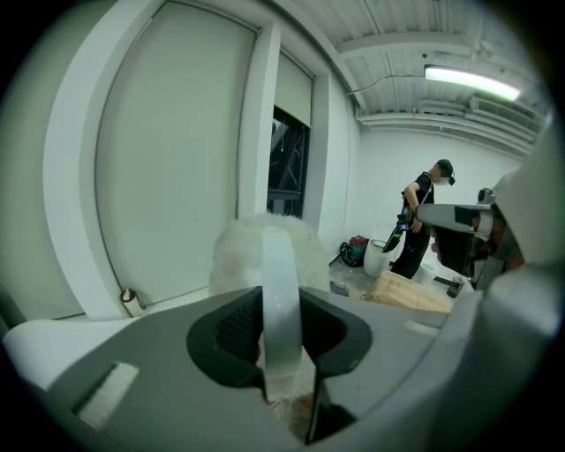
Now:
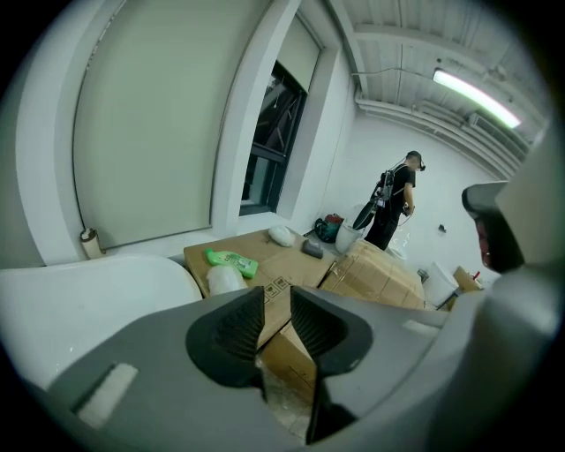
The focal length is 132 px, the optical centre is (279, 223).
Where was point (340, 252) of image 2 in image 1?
[369, 275]
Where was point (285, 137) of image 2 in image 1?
[297, 174]
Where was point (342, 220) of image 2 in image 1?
[367, 241]
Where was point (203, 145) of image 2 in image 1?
[222, 205]
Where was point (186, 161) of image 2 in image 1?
[209, 222]
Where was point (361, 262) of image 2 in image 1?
[386, 300]
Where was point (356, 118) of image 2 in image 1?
[361, 136]
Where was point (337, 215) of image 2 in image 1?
[361, 237]
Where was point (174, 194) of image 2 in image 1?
[202, 253]
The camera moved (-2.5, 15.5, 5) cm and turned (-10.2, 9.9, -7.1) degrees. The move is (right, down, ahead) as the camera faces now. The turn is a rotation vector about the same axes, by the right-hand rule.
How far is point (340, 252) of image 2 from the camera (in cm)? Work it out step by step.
Match in image 1: (369, 275)
Lens distortion: too large to triangulate
Depth by eye ≈ 212.1 cm
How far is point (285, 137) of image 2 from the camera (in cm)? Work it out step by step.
Match in image 1: (297, 174)
Lens distortion: too large to triangulate
Depth by eye ≈ 132.4 cm
